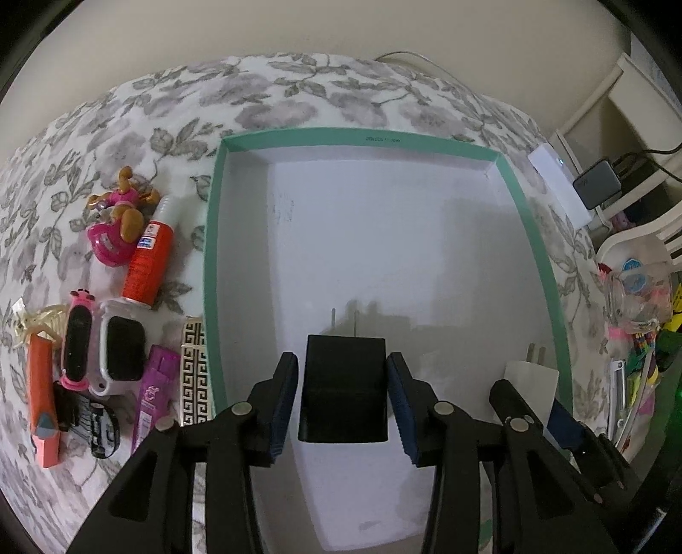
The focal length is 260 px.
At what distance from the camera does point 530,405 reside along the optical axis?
0.12m

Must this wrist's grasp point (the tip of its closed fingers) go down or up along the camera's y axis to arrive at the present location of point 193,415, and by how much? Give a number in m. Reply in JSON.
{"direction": "down", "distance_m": 0.030}

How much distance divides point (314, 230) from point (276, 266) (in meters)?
0.03

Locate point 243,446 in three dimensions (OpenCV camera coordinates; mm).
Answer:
(-27, 43, 61)

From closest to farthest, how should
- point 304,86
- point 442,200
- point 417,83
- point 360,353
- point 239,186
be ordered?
point 360,353 < point 239,186 < point 442,200 < point 304,86 < point 417,83

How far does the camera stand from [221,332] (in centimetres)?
13.6

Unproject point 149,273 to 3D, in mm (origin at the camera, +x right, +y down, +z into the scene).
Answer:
(-112, -11, 124)

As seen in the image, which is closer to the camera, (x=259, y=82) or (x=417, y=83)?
(x=259, y=82)

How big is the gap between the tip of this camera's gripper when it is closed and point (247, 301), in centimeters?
6.1

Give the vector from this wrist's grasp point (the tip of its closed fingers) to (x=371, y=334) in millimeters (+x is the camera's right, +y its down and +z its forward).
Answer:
(18, -11, 17)

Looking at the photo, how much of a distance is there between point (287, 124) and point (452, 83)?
26.8 centimetres

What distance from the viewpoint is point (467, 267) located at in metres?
0.17

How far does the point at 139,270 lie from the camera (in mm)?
122

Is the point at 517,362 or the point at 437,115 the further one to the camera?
the point at 437,115

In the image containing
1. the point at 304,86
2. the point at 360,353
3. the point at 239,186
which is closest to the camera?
the point at 360,353

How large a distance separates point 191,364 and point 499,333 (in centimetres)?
19.8

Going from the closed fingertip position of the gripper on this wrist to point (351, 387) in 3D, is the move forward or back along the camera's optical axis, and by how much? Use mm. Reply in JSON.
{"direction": "back", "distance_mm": 20}

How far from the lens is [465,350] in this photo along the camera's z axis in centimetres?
15.4

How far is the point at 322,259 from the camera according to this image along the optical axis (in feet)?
0.51

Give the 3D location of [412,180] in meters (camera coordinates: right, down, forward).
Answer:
(0.056, -0.086, 0.182)

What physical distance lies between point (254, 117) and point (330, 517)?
0.30 meters

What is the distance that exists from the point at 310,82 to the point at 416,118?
0.12m

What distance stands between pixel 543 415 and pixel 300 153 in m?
0.25

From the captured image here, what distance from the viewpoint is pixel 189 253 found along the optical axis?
0.15 metres

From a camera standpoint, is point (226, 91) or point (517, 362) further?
point (226, 91)

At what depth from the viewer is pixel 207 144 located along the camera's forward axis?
17.0cm

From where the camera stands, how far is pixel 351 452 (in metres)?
0.13
